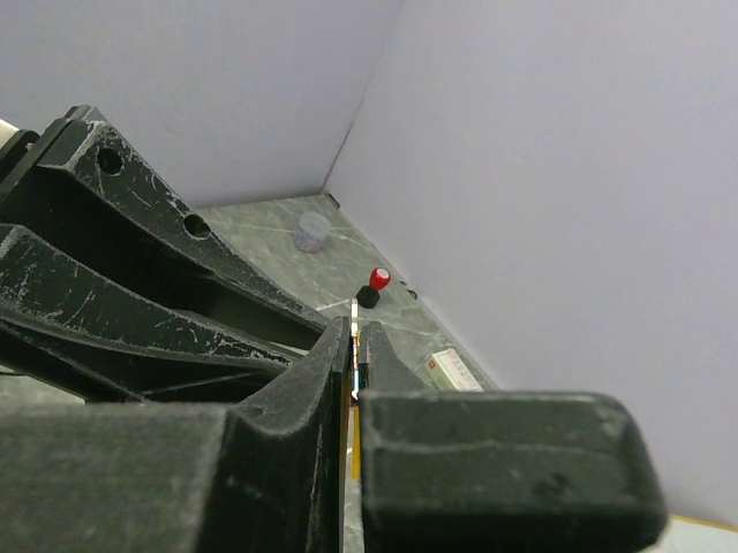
Which lies at the greater depth: point (362, 297) or point (127, 114)?
Point (362, 297).
Measured from the camera, is point (501, 439) farther than point (693, 340)? Reply YES or NO.
NO.
When you look at this picture and think about how far things are from the camera, which would you say is nearer, point (16, 290) or point (532, 174)?
Point (16, 290).
Give an estimate of the distance between point (693, 340) and point (16, 290). (in cm)
About 72.9 centimetres.
Does point (201, 65) sit beyond the 31 centimetres mark from the camera? Reply YES or NO.
YES.
